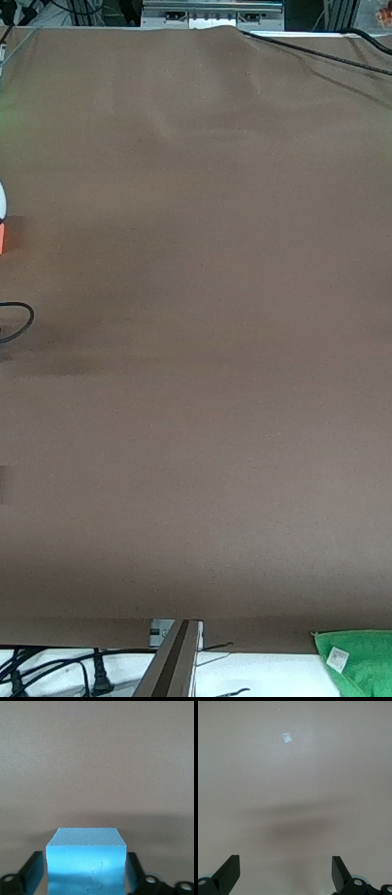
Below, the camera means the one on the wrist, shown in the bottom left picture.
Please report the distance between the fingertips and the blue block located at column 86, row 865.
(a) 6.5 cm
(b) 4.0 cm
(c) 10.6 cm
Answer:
b
